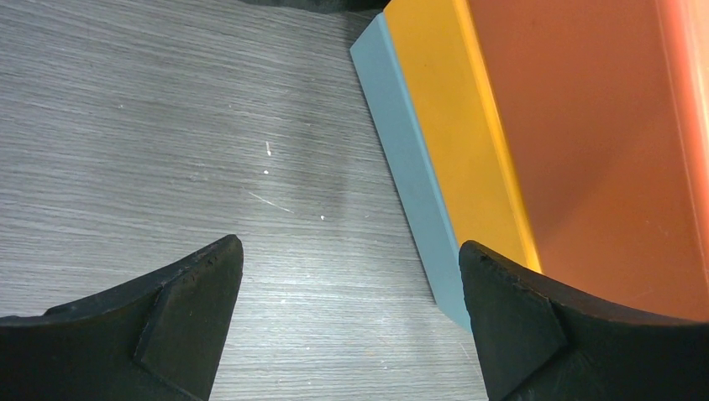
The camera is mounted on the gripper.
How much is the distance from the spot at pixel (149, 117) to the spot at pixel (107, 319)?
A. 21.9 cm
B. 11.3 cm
A.
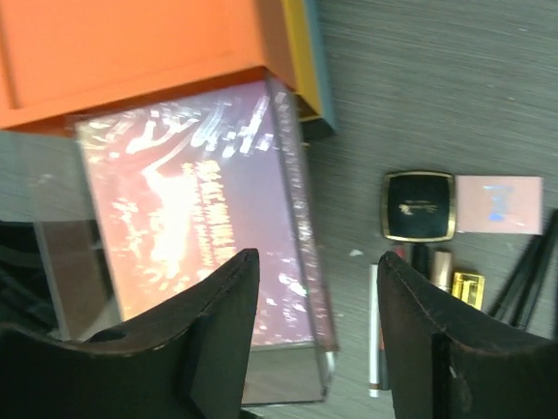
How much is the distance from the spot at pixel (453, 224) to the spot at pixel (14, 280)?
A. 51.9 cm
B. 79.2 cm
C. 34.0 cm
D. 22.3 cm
C.
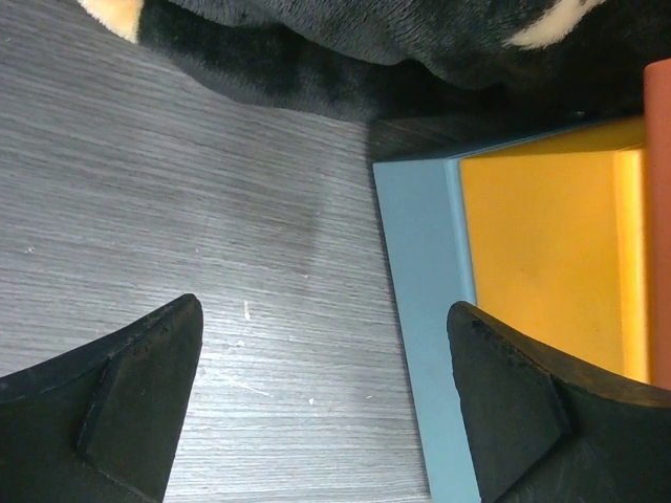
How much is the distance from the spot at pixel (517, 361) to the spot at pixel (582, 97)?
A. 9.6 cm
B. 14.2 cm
B.
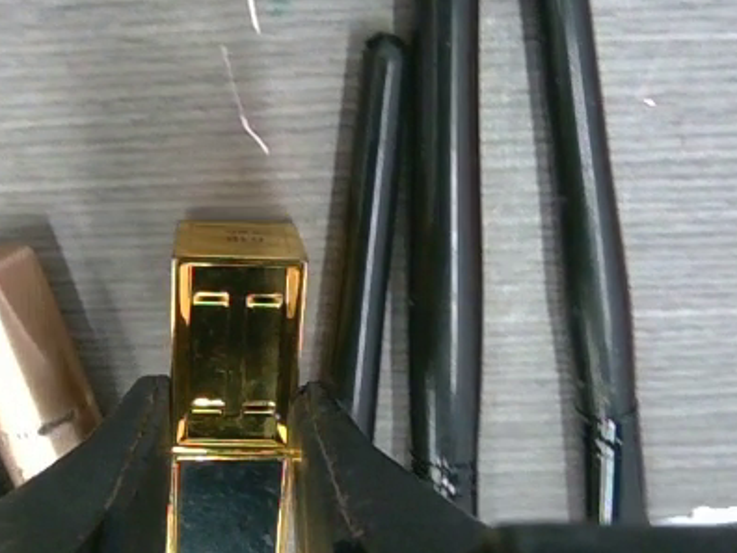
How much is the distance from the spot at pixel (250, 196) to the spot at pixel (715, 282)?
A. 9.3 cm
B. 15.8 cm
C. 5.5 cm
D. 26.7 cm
A.
